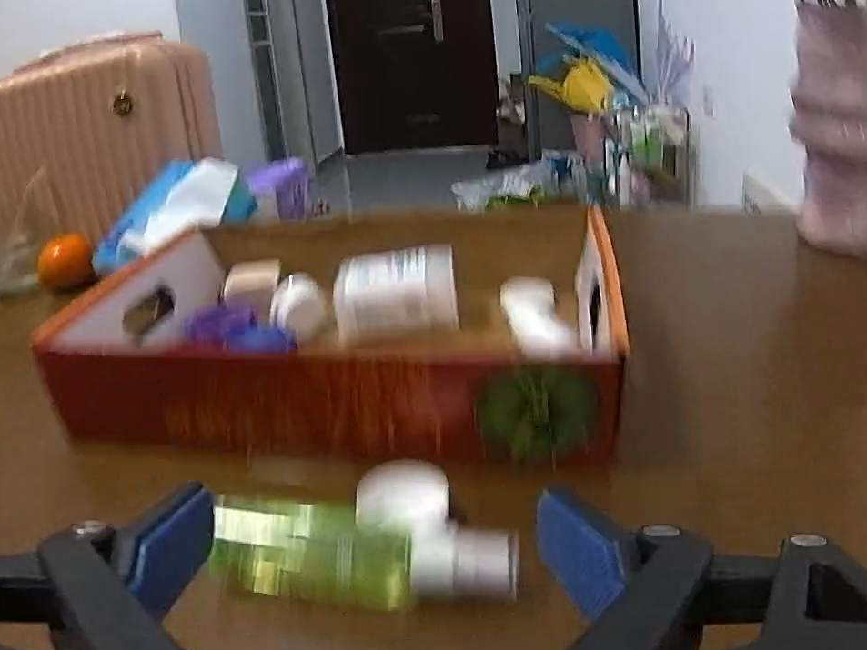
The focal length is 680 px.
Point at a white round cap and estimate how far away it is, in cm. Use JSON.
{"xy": [403, 495], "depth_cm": 29.6}
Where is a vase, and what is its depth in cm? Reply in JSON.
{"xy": [853, 96], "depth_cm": 46.5}
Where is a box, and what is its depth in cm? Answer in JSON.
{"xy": [458, 395], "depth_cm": 30.6}
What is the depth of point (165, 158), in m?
0.663
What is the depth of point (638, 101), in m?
2.161
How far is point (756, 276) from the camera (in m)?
0.506
